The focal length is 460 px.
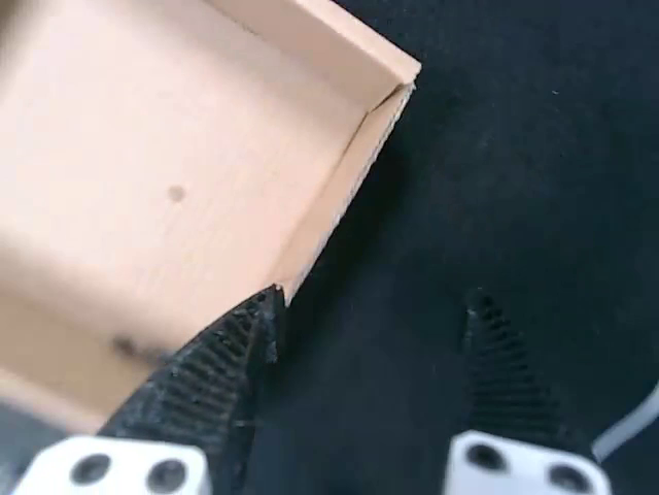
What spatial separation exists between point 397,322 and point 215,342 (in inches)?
4.94

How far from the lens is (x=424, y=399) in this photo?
225mm

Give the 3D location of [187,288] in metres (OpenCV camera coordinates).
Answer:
(-0.065, 0.018, 0.202)

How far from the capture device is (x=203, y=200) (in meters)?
0.199

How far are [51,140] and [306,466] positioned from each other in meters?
0.182

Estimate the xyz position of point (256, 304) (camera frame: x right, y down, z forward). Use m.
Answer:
(-0.022, 0.015, 0.126)

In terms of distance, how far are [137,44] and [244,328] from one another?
5.53 inches

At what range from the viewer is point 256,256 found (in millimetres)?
204

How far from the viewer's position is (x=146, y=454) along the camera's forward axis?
7.6 centimetres

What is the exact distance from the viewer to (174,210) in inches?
7.81

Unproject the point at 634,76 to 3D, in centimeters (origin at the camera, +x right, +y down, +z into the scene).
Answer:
(14.0, -8.0, 21.9)

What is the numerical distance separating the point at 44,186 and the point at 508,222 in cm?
20.4

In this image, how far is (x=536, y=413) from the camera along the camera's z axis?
0.088 metres

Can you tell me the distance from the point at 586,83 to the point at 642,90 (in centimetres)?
2.9

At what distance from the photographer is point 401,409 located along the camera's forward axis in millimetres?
224

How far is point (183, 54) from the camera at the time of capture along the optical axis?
0.633ft

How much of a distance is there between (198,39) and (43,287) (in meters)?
0.122

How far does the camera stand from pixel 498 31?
0.684ft
